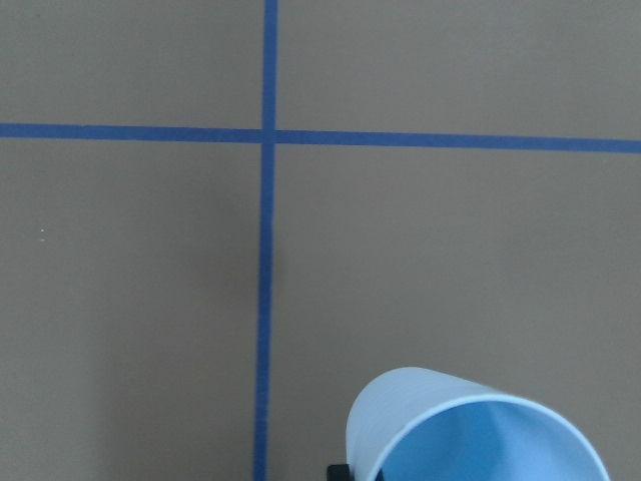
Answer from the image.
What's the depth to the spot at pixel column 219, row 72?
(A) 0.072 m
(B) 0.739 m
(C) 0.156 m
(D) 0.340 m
D
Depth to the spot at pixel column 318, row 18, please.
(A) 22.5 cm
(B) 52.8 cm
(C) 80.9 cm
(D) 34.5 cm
D
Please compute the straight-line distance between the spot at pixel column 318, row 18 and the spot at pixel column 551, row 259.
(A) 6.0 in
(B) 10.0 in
B
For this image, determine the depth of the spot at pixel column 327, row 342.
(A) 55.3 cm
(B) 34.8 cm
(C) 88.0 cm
B
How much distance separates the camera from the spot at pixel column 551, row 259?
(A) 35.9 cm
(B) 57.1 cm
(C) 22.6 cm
A
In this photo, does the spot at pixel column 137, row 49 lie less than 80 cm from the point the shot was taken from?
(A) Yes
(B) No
A
